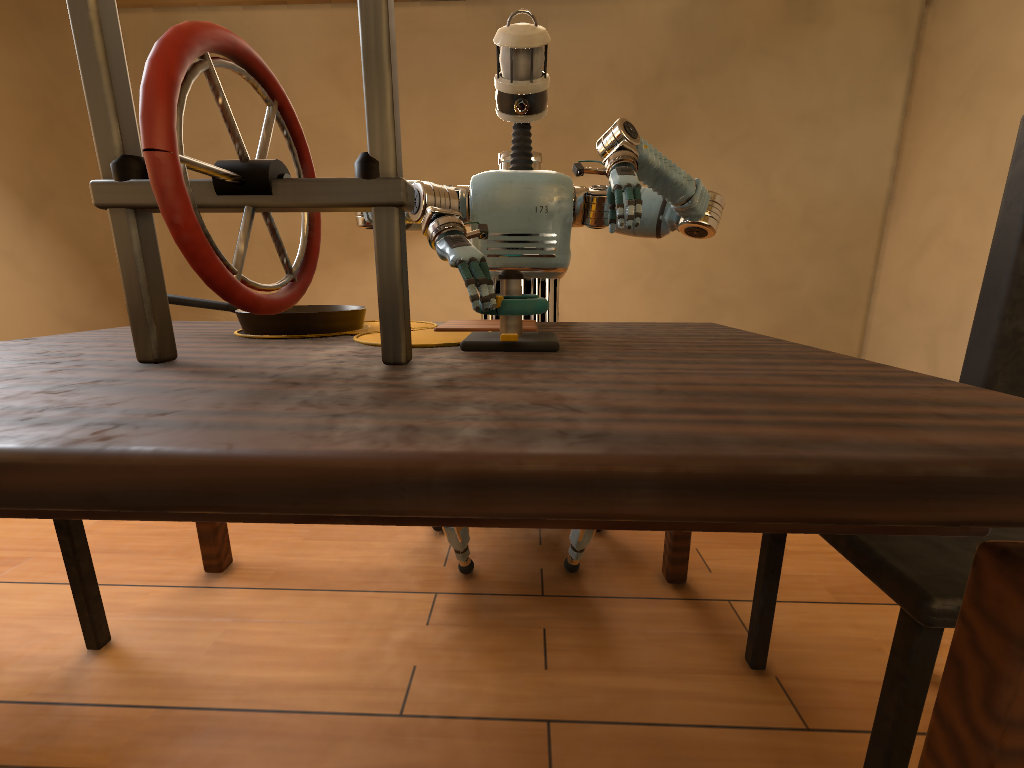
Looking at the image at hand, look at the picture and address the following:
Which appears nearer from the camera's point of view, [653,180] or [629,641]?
[653,180]

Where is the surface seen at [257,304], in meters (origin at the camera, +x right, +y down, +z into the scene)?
(-0.316, -0.099, 0.555)

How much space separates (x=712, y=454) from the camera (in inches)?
11.83

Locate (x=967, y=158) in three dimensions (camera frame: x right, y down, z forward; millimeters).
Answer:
(2864, -1418, 2809)

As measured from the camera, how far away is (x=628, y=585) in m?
1.278

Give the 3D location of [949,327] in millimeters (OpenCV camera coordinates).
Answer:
(2859, -369, 2920)

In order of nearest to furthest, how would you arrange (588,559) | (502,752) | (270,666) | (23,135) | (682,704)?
(502,752) < (682,704) < (270,666) < (588,559) < (23,135)

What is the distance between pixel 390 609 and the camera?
1185mm

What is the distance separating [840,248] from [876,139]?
2.587 feet

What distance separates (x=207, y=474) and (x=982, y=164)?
13.594 feet

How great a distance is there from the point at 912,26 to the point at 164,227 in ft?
19.124

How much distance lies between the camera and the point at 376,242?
1.843 feet

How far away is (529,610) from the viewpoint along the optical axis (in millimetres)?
1181

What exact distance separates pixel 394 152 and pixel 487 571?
1.162 m

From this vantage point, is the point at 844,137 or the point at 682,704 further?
the point at 844,137

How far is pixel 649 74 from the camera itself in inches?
129.17

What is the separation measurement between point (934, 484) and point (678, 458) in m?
0.163

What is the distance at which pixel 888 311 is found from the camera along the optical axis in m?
3.416

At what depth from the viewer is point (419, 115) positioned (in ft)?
11.153

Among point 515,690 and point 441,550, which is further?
point 441,550

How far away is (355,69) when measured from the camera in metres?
3.343

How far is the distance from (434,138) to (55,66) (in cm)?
257.4

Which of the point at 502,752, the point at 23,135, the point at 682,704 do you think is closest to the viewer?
the point at 502,752
